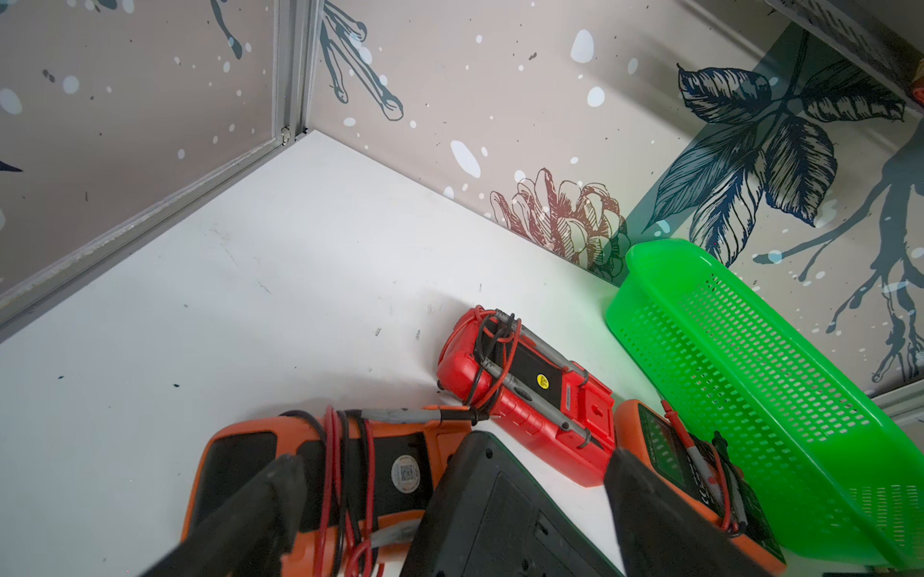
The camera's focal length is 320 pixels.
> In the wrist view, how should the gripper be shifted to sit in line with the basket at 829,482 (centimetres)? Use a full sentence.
Along its own axes, the gripper should go toward the basket at 829,482 by 33.2 cm right and 19.0 cm down.
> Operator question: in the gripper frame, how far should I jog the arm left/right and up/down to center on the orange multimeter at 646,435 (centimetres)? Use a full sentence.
Aligning the claw with the orange multimeter at 646,435 in the gripper's own frame takes 17.4 cm right and 16.4 cm down.
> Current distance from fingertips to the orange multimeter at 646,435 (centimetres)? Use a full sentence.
The gap between the jaw tips and the orange multimeter at 646,435 is about 27.8 cm.
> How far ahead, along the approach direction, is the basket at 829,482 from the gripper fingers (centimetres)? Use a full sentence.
In the pointing direction, the distance still to close between the jaws and the basket at 829,482 is 11.9 cm.
